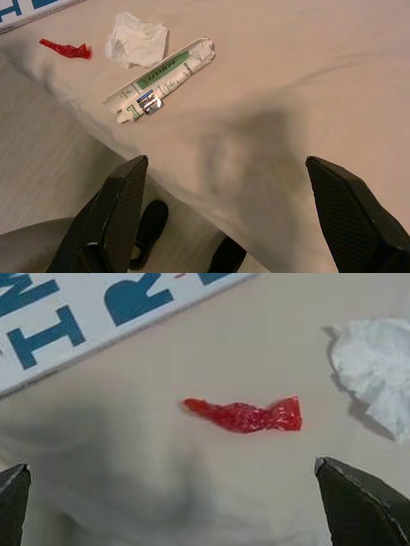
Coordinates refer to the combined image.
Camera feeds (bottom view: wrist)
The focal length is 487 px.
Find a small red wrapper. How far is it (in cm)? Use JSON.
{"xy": [245, 414], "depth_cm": 26.4}
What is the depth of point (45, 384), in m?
0.278
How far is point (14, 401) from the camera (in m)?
0.282
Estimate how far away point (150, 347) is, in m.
0.282
